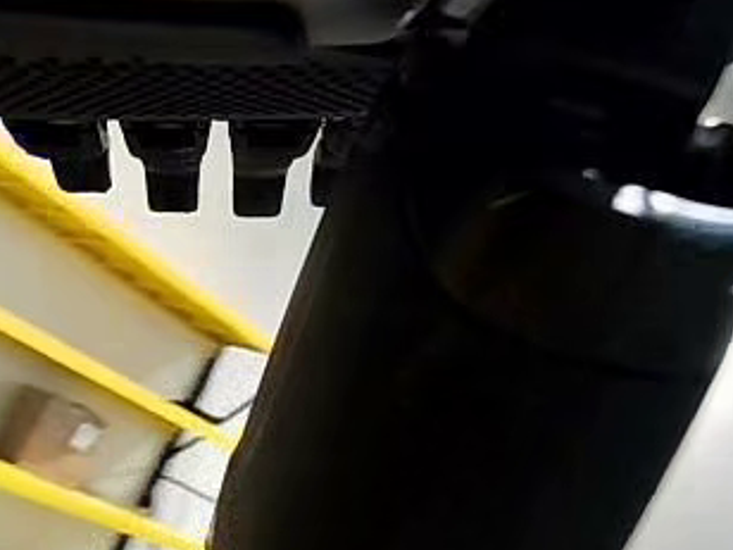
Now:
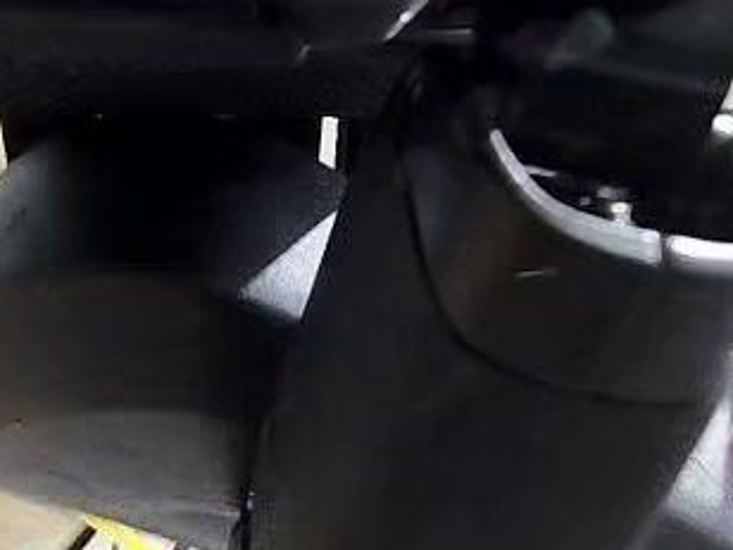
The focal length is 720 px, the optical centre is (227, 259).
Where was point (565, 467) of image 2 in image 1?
on the gripper
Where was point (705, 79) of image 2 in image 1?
on the gripper
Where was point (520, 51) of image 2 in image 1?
on the gripper
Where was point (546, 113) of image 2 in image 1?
on the gripper
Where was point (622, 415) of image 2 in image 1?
on the gripper
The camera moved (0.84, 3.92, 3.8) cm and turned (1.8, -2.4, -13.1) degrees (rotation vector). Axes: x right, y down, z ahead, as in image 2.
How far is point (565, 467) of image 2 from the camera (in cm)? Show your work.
Same point in image 1: it moves with the camera, so can't triangulate
Estimated depth ≈ 8.3 cm
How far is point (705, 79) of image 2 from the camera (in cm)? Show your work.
Same point in image 1: it moves with the camera, so can't triangulate
Estimated depth ≈ 7.3 cm
